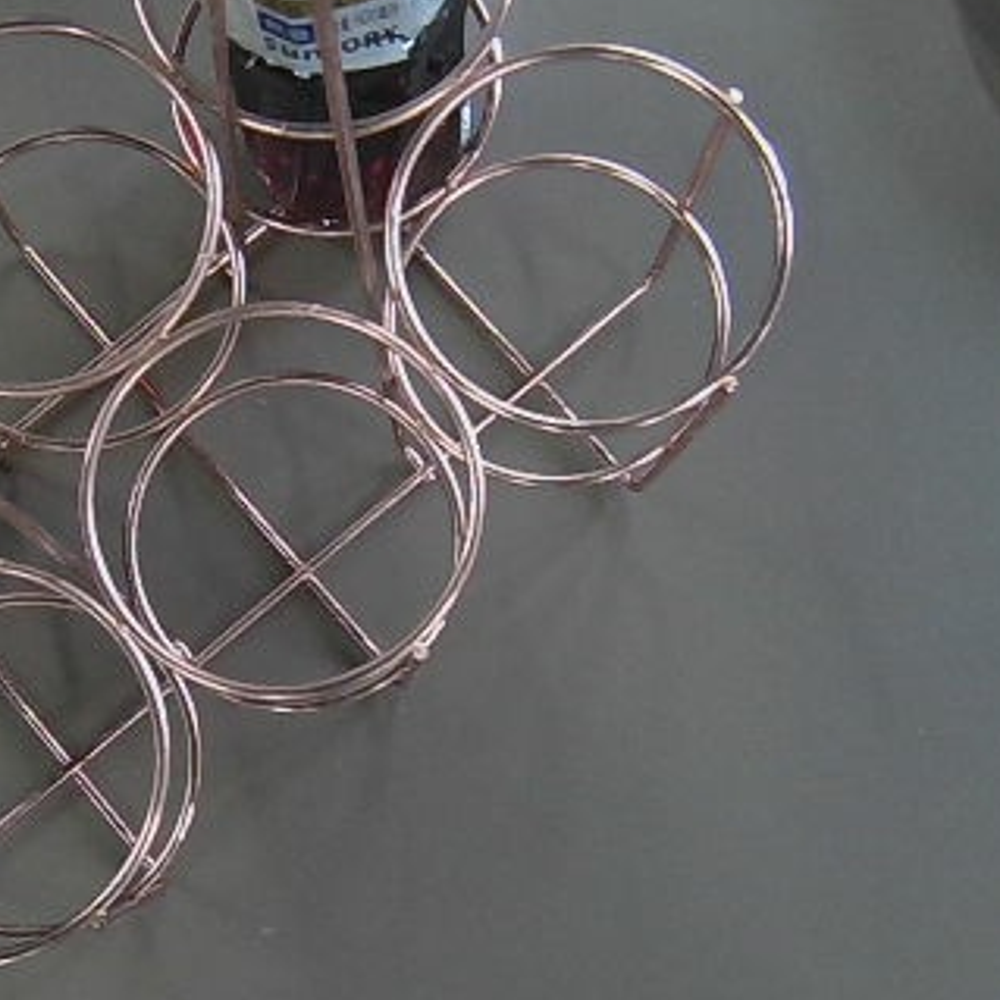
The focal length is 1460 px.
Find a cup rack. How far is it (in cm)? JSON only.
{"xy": [79, 641], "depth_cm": 42.9}
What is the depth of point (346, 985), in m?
0.414
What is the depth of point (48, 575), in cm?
40.5
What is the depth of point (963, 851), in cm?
40.8
